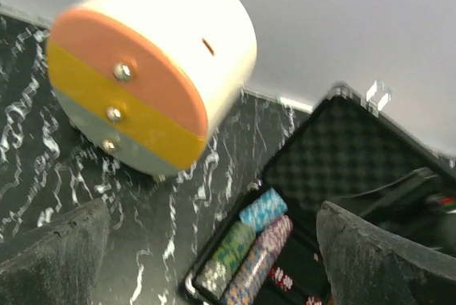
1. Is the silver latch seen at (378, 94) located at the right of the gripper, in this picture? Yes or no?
Yes
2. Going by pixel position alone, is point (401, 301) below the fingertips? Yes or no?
Yes
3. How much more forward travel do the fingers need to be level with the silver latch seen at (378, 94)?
About 27.3 centimetres
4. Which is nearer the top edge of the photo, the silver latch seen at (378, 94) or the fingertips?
The silver latch seen at (378, 94)
